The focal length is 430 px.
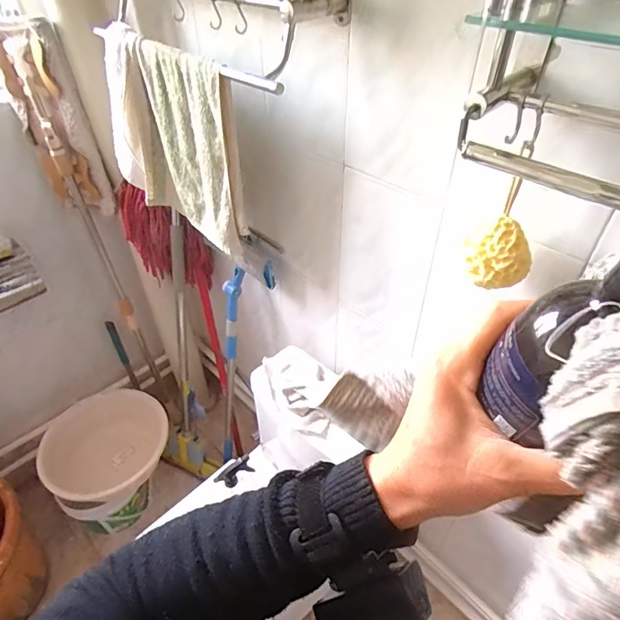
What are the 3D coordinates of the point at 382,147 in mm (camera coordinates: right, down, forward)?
(112, -250, 662)

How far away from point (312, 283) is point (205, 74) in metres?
0.474

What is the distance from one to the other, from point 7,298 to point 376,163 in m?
1.058

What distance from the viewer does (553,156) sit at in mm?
494

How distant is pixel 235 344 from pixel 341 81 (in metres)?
0.834

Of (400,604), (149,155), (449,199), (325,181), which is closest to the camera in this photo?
(400,604)

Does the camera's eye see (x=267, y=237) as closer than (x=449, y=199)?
No

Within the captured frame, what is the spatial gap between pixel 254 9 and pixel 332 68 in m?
0.169

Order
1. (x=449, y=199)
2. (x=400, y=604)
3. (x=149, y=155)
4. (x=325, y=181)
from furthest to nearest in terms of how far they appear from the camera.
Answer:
(x=149, y=155)
(x=325, y=181)
(x=449, y=199)
(x=400, y=604)

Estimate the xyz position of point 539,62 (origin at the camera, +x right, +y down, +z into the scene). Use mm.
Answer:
(246, -265, 461)

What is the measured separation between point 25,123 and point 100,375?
917 millimetres

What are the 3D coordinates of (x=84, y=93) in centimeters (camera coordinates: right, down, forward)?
(-51.5, -49.4, 98.4)

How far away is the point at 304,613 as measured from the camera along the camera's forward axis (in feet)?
4.200

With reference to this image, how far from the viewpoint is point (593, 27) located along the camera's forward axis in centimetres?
41.1

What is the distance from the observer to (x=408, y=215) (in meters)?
0.695

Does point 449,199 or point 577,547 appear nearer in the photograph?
point 577,547

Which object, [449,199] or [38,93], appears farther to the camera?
[38,93]

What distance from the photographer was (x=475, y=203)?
598 millimetres

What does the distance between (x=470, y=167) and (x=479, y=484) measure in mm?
478

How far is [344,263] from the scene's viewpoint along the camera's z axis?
34.50 inches

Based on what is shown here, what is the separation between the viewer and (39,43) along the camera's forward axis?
0.898 metres

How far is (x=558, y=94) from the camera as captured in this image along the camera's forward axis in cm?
46.0

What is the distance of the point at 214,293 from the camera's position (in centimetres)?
138.9
